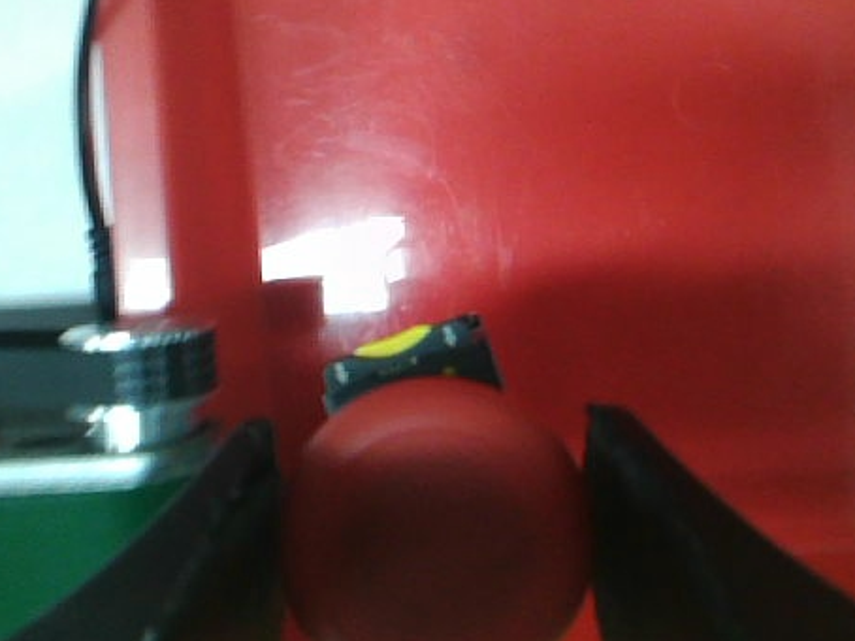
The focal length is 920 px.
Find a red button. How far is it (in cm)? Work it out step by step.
Pixel: (437, 547)
Endpoints: (285, 539), (590, 539)
Size in pixels = 590 − 285 = 305 px
True size ≈ 3.4 cm
Distance = focal length × true size / size in pixels = 920 × 3.4 / 305 = 10.3 cm
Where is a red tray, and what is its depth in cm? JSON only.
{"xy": [677, 87], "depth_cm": 22.6}
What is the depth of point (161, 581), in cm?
7.8
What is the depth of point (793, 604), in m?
0.07
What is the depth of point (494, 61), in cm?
22.9
